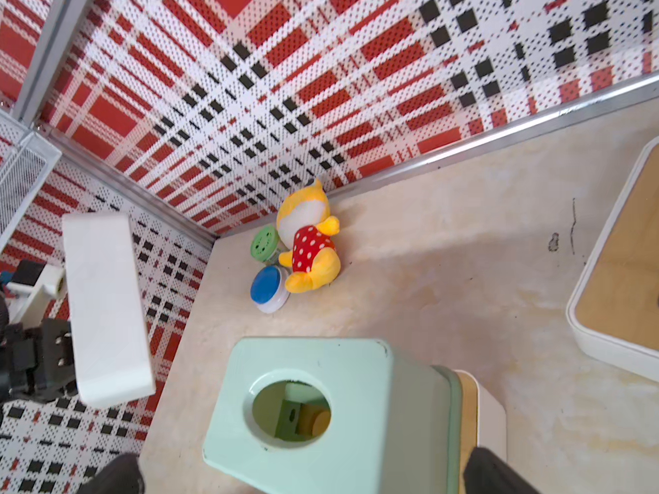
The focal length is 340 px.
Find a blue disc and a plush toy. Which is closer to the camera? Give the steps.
Blue disc: at (267, 282), depth ≈ 62.1 cm
Plush toy: at (307, 225), depth ≈ 55.8 cm
Depths: 55.8 < 62.1
Closer: plush toy
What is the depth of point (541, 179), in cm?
39.7
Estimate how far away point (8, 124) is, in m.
0.660
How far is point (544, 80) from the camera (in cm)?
43.3
